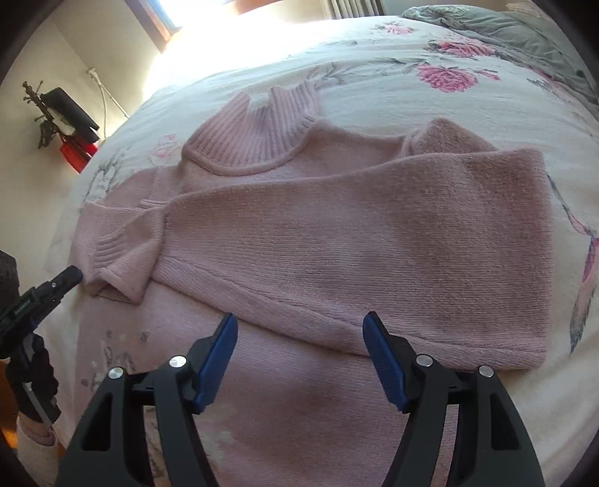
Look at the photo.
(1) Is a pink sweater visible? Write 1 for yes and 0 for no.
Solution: 1
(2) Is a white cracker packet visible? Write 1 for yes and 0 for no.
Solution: 0
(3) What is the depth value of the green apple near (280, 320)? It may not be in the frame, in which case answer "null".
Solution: null
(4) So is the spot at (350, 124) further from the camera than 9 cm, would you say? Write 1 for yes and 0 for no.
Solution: 1
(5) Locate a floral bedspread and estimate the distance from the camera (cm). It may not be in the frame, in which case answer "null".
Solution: (393, 86), 19.4 cm
